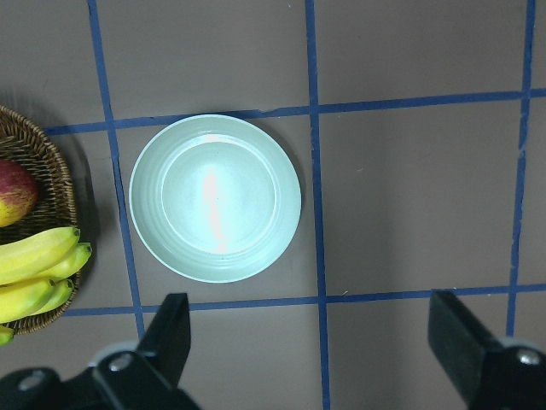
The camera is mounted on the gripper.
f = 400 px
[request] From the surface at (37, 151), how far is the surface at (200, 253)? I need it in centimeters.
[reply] 22.0
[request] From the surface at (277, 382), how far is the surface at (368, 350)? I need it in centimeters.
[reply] 12.8
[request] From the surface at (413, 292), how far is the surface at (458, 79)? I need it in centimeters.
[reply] 26.0
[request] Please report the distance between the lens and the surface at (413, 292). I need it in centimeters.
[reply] 50.3
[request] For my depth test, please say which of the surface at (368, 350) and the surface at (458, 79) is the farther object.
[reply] surface at (368, 350)
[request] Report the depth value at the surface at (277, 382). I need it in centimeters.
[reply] 53.5
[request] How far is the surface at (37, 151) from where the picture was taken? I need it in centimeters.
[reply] 46.0
